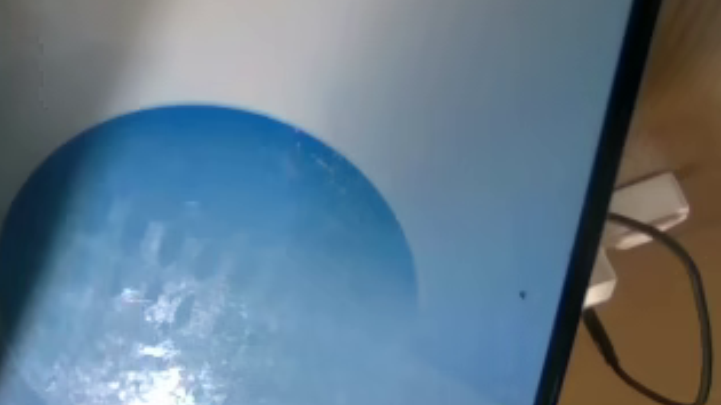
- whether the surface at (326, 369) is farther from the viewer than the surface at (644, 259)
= No.
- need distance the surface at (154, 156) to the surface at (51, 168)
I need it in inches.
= 0.4
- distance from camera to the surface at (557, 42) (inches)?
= 2.8
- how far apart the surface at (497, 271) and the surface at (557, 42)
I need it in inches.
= 0.9
